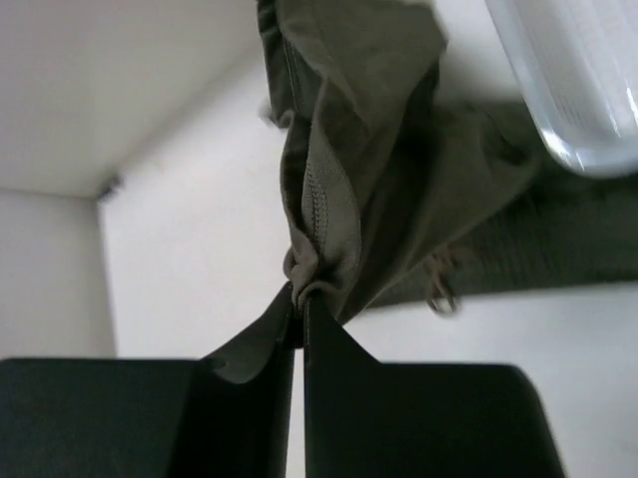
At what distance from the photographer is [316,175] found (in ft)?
0.49

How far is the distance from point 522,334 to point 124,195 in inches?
30.72

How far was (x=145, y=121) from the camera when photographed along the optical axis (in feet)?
2.29

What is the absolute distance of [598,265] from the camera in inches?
12.34

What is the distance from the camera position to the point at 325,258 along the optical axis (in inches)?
5.65

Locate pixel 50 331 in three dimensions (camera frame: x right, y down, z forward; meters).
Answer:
(-0.574, 0.199, 0.826)

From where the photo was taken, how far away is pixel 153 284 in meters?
0.74

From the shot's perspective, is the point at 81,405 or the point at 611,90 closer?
the point at 81,405

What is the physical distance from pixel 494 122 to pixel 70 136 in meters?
0.69

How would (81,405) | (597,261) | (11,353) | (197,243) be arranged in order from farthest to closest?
1. (11,353)
2. (197,243)
3. (597,261)
4. (81,405)

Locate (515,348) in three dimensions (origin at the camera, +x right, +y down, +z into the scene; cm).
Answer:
(18.3, 10.2, 36.0)

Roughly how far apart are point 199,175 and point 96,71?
0.667 feet

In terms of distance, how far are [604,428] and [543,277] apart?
13.1cm

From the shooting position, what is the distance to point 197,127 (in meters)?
0.67

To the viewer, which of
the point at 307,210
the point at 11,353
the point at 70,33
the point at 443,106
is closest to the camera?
the point at 307,210

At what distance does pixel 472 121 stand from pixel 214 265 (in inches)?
17.25

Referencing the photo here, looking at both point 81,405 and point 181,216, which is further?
point 181,216

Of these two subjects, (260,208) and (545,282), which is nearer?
(545,282)

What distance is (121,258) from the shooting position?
0.83 meters

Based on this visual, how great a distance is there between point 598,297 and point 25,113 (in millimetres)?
787

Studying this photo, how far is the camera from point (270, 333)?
93mm

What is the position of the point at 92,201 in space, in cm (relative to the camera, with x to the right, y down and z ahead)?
(-56.8, -9.5, 97.6)

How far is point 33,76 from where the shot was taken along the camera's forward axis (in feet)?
1.77
